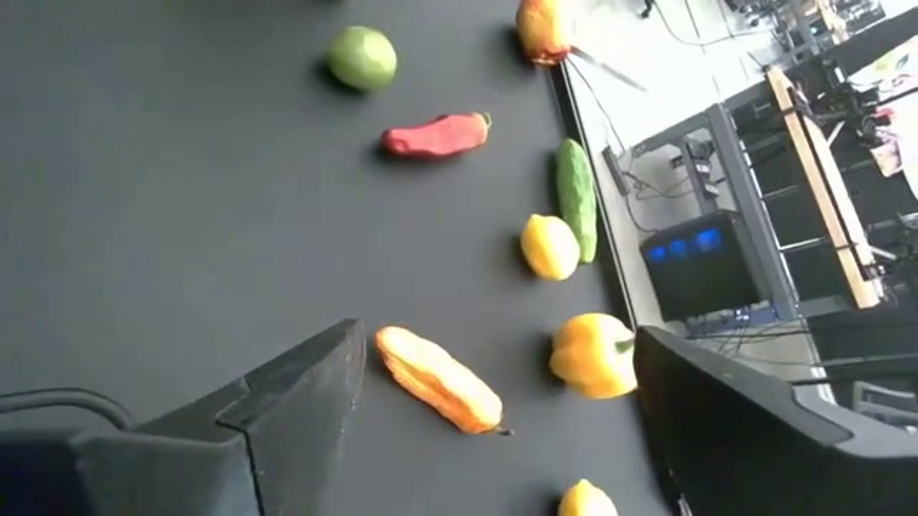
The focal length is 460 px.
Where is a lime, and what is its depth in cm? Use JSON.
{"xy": [362, 52], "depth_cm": 36.7}
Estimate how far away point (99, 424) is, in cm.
23.2
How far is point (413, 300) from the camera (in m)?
0.38
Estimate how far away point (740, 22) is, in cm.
496.8
